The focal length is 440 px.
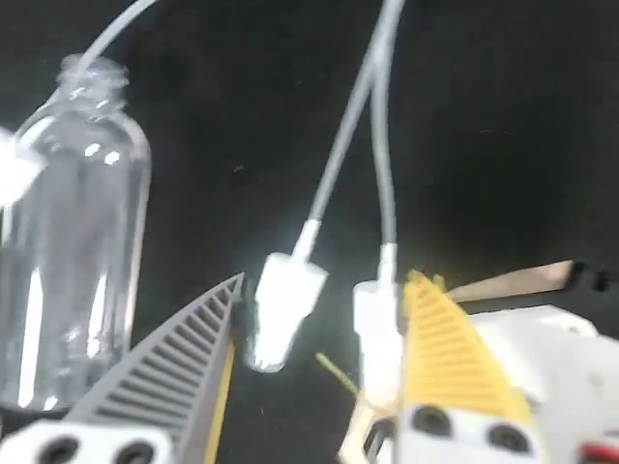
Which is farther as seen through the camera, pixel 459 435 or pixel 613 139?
pixel 613 139

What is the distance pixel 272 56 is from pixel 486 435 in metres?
0.164

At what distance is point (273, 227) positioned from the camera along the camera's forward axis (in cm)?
18.9

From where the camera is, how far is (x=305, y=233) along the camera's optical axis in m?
0.189

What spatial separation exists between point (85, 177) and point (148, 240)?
36 mm

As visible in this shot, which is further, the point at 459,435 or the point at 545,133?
the point at 545,133

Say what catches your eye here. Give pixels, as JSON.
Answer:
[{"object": "clear open-necked bottle", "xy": [77, 242]}]

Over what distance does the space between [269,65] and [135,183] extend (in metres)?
0.076

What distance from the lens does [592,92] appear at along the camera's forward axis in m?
0.194

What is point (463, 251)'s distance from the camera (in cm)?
19.2

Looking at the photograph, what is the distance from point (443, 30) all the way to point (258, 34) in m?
0.081

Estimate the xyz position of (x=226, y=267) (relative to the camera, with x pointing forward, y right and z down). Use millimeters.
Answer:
(189, -31, 18)

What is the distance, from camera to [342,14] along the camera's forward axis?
0.192 m

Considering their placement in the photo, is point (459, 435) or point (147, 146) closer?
point (459, 435)

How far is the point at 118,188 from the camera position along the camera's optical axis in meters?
0.183

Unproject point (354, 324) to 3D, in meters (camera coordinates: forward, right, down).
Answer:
(0.188, 0.024, 0.042)

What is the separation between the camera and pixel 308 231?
0.189 metres

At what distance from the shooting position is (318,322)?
190 millimetres
